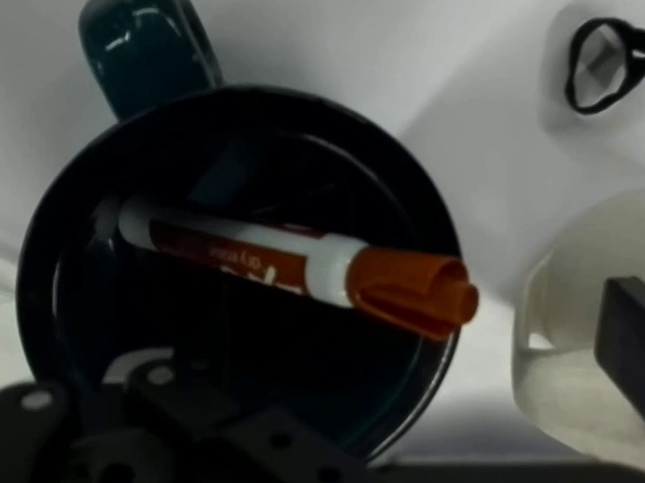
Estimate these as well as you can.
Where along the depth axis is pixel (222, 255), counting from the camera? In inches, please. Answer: approximately 7.3 inches
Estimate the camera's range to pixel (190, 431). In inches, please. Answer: approximately 3.9 inches
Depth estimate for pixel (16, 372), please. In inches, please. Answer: approximately 9.9 inches
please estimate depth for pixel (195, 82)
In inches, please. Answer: approximately 6.3 inches
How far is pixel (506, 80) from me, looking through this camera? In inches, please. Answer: approximately 9.7 inches
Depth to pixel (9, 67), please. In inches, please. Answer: approximately 8.8 inches
